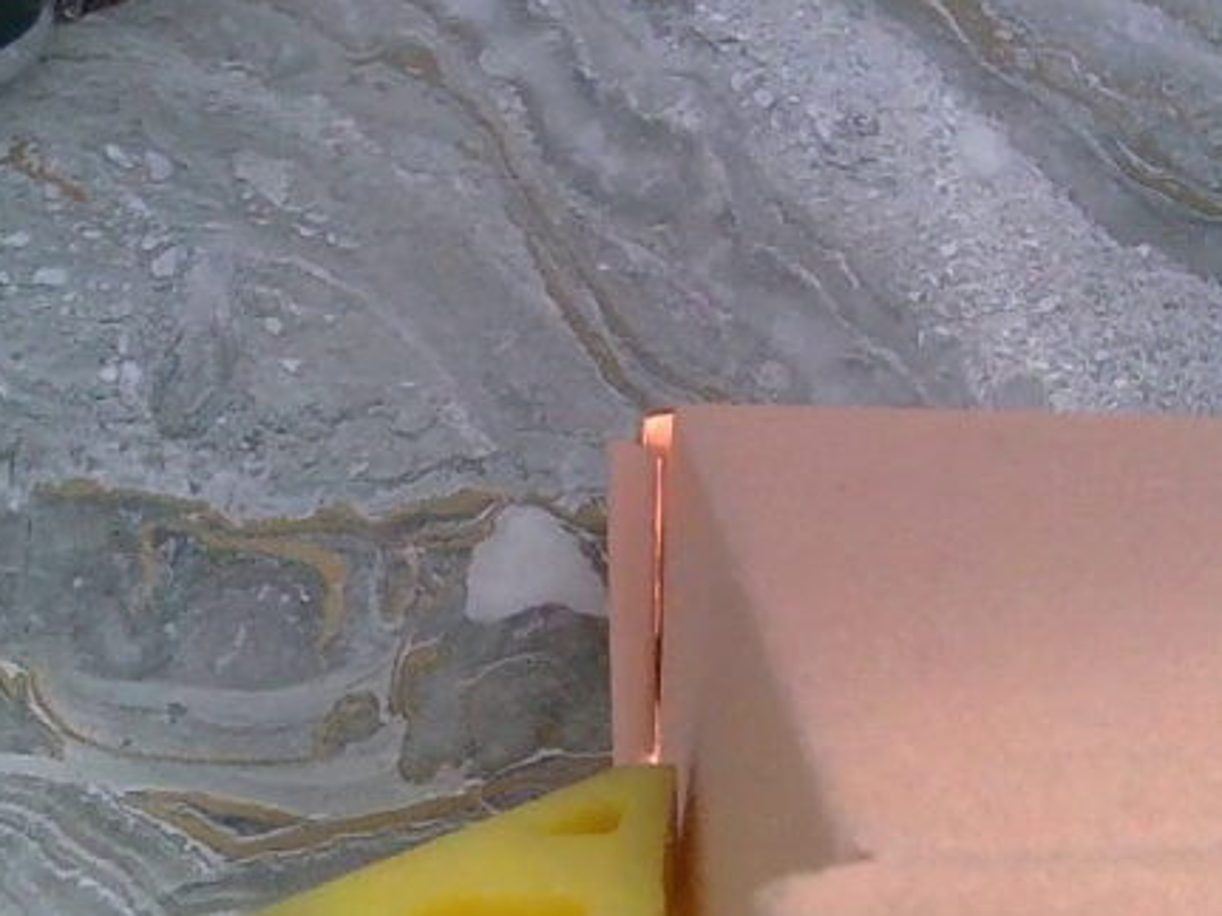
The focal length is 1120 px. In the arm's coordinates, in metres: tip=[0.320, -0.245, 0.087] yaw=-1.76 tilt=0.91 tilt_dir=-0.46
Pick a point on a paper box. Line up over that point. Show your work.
Paper box: at (1112, 747)
Where the gripper would land: (693, 826)
Gap right in the image ≈ 0.010 m
Gap up in the image ≈ 0.002 m
Image right, in the arm's axes = (cos(yaw), sin(yaw)) = (cos(-1.76), sin(-1.76)) = (-0.188, -0.982)
Image up, in the arm's axes = (-sin(yaw), cos(yaw)) = (0.982, -0.188)
Move = gap right × image right + gap up × image up = 0.010 × (-0.188, -0.982) + 0.002 × (0.982, -0.188) = (0.000, -0.010) m
Target = tip + move = (0.320, -0.245) + (0.000, -0.010) = (0.320, -0.255) m
Length of the move = √(0.000² + (-0.010)²) = 0.010 m
Lined up before the move (within 0.02 m)? 0.010 < 0.02, so yes
